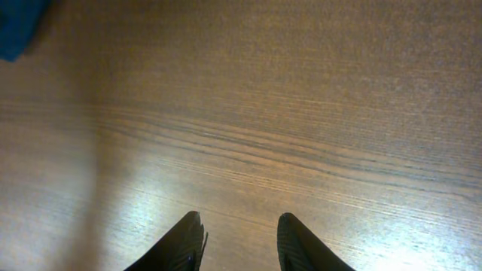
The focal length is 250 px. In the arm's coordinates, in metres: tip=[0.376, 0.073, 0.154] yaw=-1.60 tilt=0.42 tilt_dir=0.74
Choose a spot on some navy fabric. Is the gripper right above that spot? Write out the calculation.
Navy fabric: pixel (13, 31)
Spot straight below the gripper: (287, 148)
Error right in the image ≈ -0.366 m
Error up in the image ≈ 0.141 m
Image right, in the arm's axes = (cos(yaw), sin(yaw)) = (cos(-1.60), sin(-1.60)) = (-0.029, -1.000)
Image up, in the arm's axes = (-sin(yaw), cos(yaw)) = (1.000, -0.029)
Move = error right * image right + error up * image up = -0.366 * (-0.029, -1.000) + 0.141 * (1.000, -0.029) = (0.152, 0.362) m
New position = tip + move = (0.376, 0.073) + (0.152, 0.362) = (0.528, 0.435) m
Distance to move = sqrt(0.152^2 + 0.362^2) = 0.393 m
Lined up (within 0.02 m)? 0.393 >= 0.02, so no
